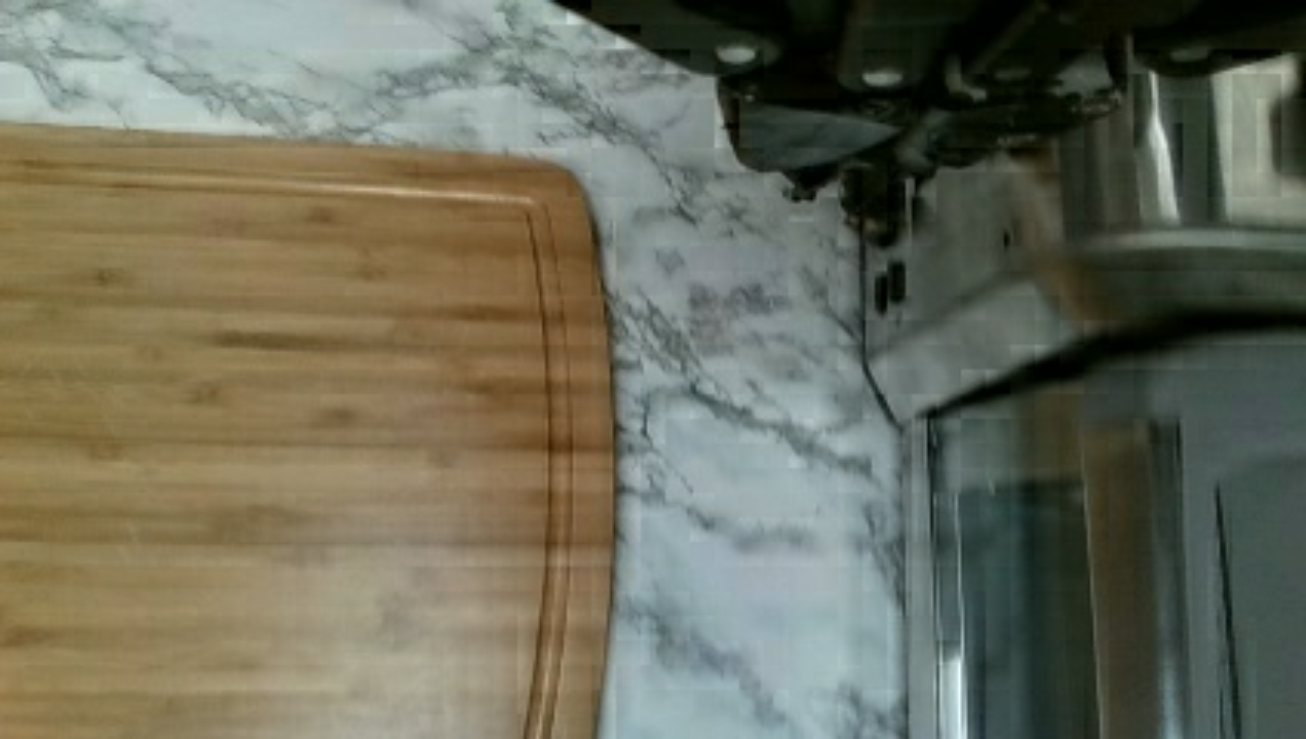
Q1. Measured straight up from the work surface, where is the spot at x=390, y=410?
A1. Around 1.7 centimetres

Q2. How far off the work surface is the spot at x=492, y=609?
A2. Around 1.7 centimetres

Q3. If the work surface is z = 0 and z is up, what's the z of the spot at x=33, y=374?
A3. Around 1.7 centimetres

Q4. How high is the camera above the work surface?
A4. Around 39.3 centimetres

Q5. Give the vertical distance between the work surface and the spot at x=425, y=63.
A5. Around 0.0 centimetres

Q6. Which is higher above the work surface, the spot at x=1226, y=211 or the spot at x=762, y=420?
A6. The spot at x=1226, y=211

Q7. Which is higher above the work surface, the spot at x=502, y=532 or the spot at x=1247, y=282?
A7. The spot at x=1247, y=282

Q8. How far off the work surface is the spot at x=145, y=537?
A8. Around 1.7 centimetres

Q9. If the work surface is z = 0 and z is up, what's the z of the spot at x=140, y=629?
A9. Around 1.6 centimetres

